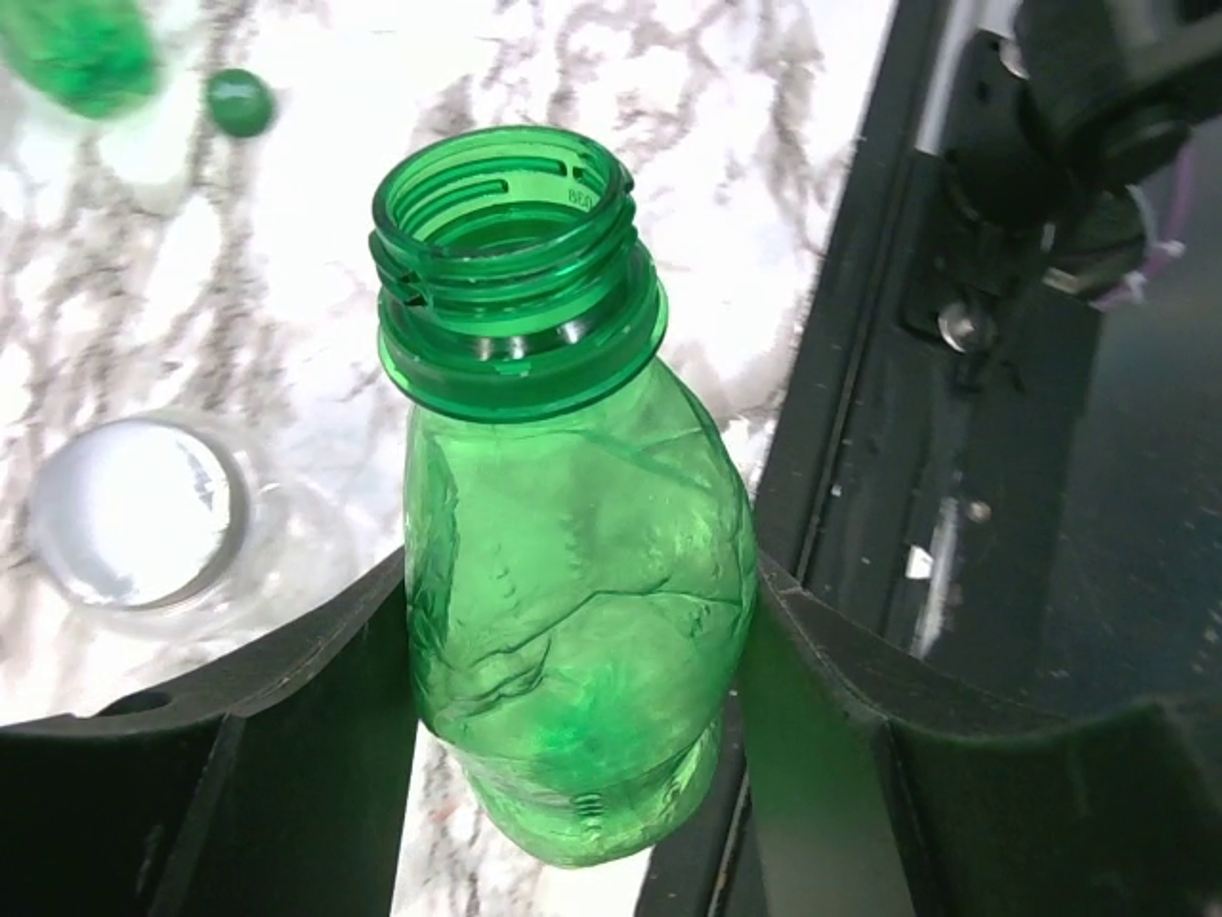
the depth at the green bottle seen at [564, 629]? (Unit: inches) 4.0
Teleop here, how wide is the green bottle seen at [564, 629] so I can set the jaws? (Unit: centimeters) 5.0
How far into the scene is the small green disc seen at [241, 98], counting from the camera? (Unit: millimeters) 348
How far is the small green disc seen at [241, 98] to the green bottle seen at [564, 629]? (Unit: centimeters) 35.8
